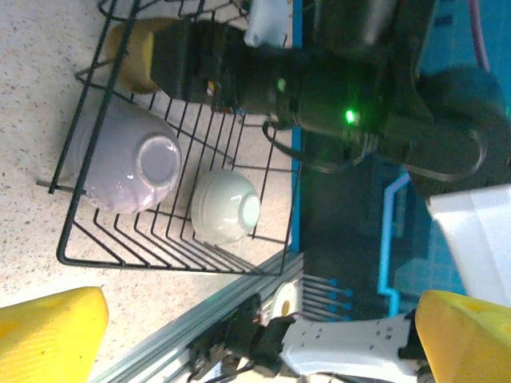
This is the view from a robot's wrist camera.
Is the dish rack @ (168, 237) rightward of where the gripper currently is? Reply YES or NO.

NO

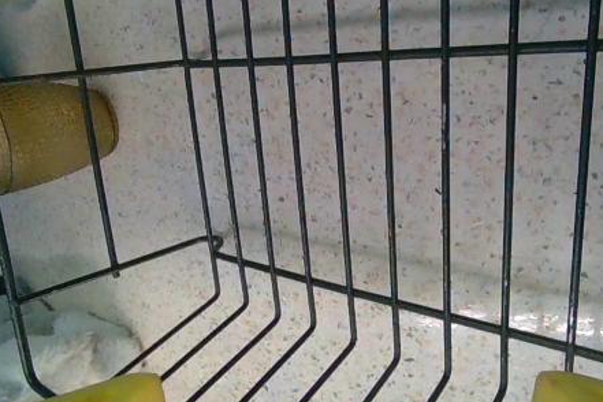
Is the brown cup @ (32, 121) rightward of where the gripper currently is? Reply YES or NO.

NO

